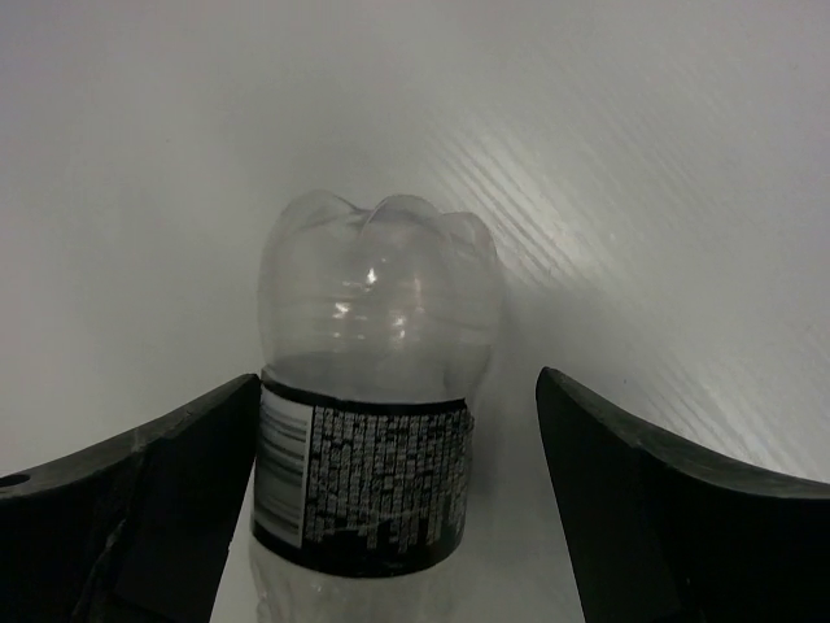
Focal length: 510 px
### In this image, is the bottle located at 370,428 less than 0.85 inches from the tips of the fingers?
nope

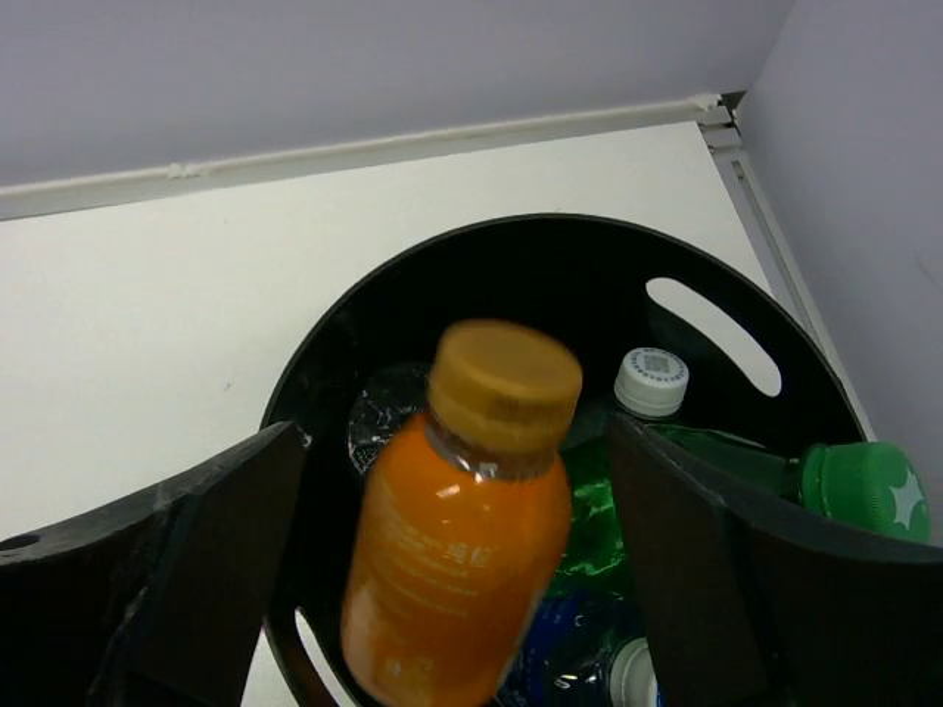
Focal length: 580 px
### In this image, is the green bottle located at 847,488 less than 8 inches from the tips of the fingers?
yep

